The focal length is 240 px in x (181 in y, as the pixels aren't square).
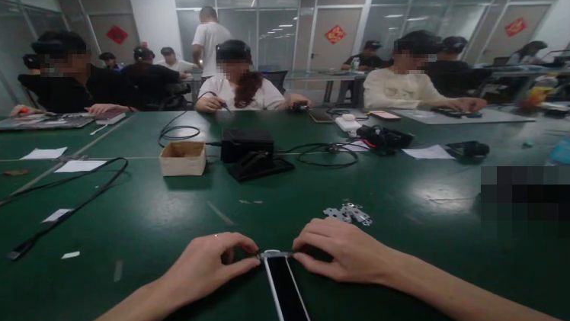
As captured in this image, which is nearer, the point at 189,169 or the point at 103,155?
the point at 189,169

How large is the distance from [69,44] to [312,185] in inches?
57.17

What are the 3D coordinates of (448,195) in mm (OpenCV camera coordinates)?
(327, 95, 577)

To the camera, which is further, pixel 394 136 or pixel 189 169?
pixel 394 136

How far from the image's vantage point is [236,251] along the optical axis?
0.34 m

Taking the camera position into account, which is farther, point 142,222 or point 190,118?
point 190,118

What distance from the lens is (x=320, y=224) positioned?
356 mm

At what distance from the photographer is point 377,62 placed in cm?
395.3

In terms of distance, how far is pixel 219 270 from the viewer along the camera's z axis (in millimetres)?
280

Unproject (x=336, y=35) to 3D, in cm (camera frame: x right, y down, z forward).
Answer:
(105.4, -351.3, 525.6)

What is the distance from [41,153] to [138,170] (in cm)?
36.0

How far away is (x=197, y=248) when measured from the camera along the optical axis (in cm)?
27.9

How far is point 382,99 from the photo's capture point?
1.40m

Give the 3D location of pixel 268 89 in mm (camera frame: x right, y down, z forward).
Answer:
(-97, -533, 1343)

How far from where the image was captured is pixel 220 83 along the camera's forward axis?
130.8 centimetres

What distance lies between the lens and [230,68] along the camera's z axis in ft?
3.97

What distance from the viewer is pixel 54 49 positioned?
974mm

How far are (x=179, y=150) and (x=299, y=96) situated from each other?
2.569 ft

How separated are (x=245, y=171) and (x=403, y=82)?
140.6 cm

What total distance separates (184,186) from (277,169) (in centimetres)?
22.9

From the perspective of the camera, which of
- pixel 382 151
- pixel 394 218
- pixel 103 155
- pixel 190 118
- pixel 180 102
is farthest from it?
pixel 180 102

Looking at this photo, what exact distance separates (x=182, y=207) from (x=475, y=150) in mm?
788

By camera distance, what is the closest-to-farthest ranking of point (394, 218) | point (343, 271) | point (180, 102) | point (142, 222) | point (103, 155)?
point (343, 271) < point (142, 222) < point (394, 218) < point (103, 155) < point (180, 102)
